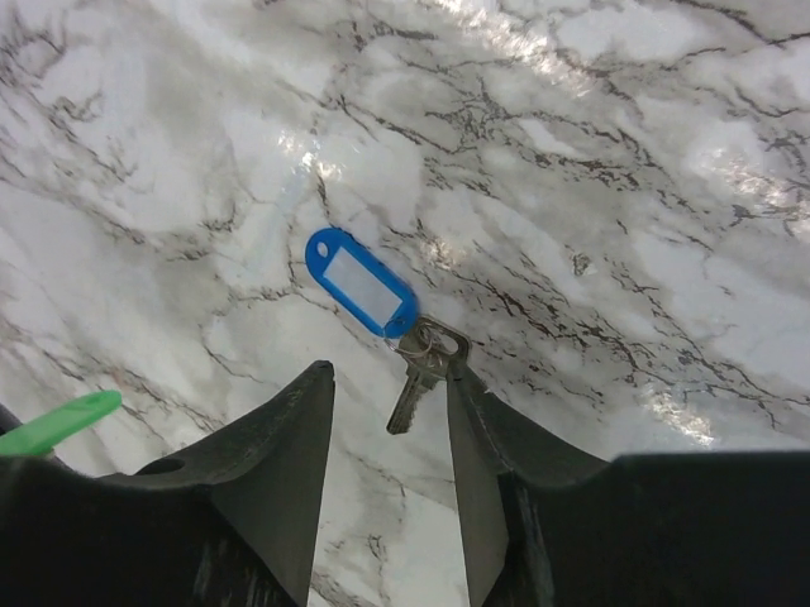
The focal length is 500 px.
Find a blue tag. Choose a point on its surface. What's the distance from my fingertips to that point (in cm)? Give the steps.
Where the fingertips would meet: at (387, 372), depth ≈ 14.9 cm
Blue tag: at (342, 264), depth ≈ 18.0 cm
Forward = object depth - fingertip depth = 18.0 - 14.9 = 3.1 cm
Right of the fingertips ≈ -1.8 cm
Down from the fingertips ≈ -3.5 cm
Distance = sqrt(forward^2 + right^2 + down^2) = sqrt(3.1^2 + (-1.8)^2 + (-3.5)^2) = 5.0 cm
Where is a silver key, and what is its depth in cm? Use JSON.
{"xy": [425, 372], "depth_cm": 18.1}
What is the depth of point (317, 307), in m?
0.19
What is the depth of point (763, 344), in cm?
13.8
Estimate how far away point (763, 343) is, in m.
0.14
